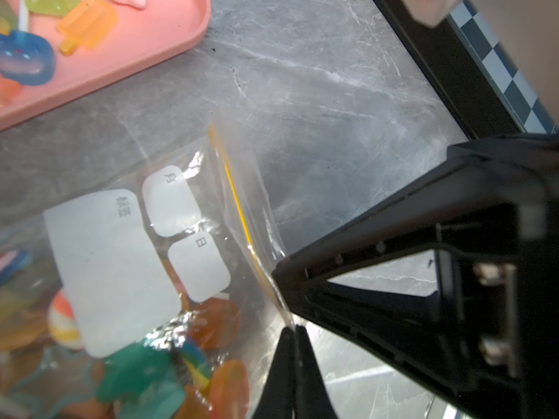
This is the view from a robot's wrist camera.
In gripper coordinates, the offset from the fingertips to the white label seen at (119, 289) is 0.066 meters left, 0.022 meters up and 0.003 meters forward.
To bring the tool in line with the ziploc bag seen at (129, 315), nudge it left.
The pink tray seen at (157, 32) lies roughly 0.168 meters from the fingertips.
The ziploc bag seen at (129, 315) is at a depth of 0.086 meters.
To be aimed dead at the ziploc bag seen at (129, 315), I should move in my camera view up.
